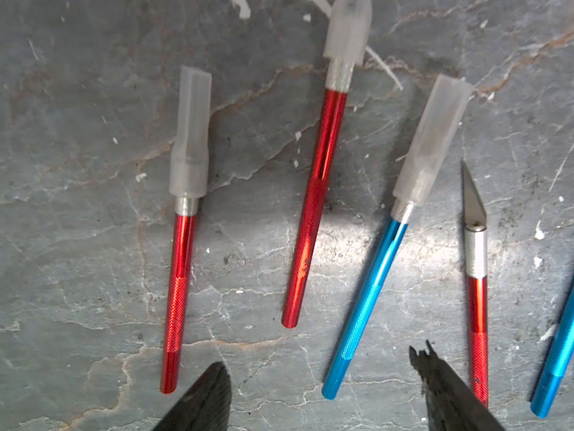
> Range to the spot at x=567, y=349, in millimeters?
124 mm
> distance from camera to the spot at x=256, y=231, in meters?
0.129 m
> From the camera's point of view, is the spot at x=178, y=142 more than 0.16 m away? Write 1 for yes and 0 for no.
0
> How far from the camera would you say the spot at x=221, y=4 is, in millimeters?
100 mm
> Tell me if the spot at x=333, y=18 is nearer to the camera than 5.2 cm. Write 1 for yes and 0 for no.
0
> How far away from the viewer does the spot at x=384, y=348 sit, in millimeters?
142 mm
